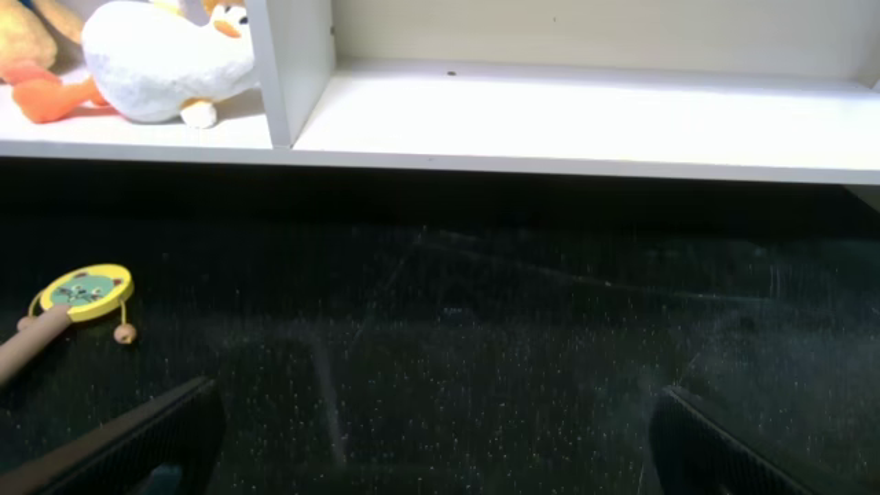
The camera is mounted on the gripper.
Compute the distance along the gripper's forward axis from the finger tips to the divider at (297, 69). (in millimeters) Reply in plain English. The along-axis distance from the fingertips to the divider at (297, 69) works out to 255 millimeters.
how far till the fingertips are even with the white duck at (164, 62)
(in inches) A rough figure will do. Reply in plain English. Along the gripper's pointing direction, the white duck at (164, 62) lies ahead of the fingertips by 9 inches.
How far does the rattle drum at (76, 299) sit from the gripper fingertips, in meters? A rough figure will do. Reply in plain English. The rattle drum at (76, 299) lies roughly 0.30 meters from the fingertips.
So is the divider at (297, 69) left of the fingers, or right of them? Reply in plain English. For alignment with the divider at (297, 69), the direction of travel is left.
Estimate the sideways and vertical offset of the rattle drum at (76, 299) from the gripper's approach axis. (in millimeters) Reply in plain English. The in-plane displacement from the gripper axis to the rattle drum at (76, 299) amounts to 236 millimeters to the left and 89 millimeters down.
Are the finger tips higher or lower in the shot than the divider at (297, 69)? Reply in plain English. In the shot, the finger tips appear lower than the divider at (297, 69).
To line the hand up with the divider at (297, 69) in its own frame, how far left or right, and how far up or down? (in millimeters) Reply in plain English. The sideways and vertical offset from the gripper's axis to the divider at (297, 69) is 101 millimeters to the left and 38 millimeters up.
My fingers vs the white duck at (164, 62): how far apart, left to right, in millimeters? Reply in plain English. I need to move sideways to line up with the white duck at (164, 62), and the move is 177 millimeters to the left.
